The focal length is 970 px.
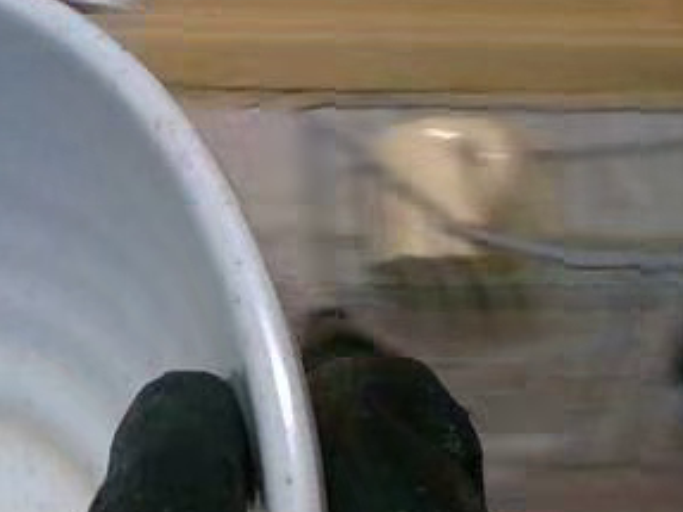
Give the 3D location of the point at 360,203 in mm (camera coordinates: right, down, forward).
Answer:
(9, -28, 529)

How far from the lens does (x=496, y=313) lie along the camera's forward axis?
497 millimetres

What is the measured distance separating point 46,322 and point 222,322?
6.0 centimetres

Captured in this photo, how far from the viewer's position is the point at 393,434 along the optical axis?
0.244 ft

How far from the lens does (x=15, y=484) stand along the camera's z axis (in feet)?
0.422

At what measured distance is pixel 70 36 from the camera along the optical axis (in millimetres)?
93

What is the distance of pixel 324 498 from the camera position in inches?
2.73

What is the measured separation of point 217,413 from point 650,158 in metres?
0.598

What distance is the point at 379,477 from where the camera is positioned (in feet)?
0.230

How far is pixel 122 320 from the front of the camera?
11.7 centimetres

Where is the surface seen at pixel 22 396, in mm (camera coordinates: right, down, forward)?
(-46, 20, 132)

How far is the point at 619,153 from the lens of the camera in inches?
24.88

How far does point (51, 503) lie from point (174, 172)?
0.213ft

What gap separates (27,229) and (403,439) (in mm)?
72

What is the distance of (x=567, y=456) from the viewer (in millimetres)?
383

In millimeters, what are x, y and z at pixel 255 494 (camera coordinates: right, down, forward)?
(-7, 18, 72)

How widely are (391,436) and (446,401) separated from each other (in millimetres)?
11

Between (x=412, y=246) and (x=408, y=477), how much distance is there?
16.66 inches
